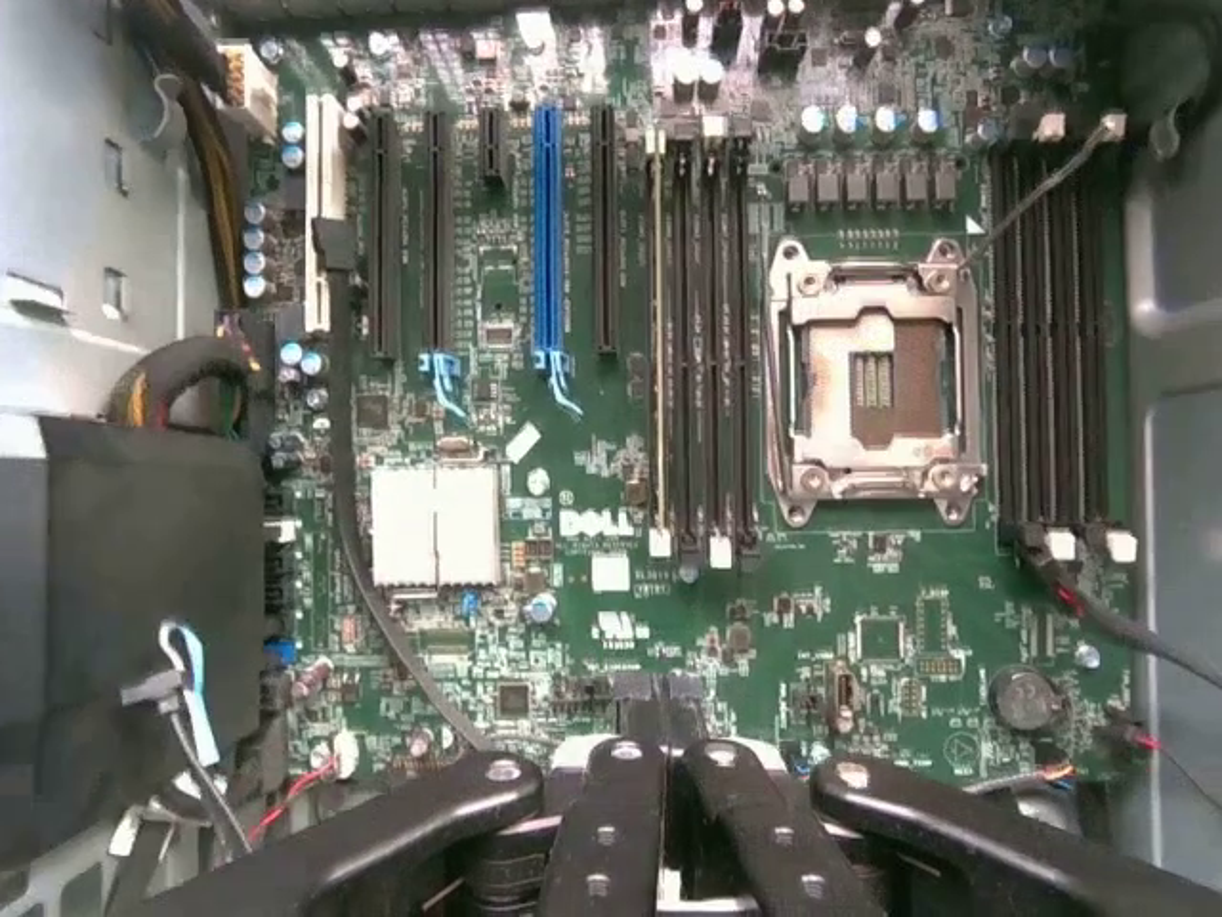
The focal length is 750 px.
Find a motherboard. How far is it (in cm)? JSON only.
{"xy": [715, 411], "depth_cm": 27.0}
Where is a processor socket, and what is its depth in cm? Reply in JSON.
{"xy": [871, 342], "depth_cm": 26.8}
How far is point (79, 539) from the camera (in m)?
0.171
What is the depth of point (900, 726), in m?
0.268
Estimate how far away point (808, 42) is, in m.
0.275
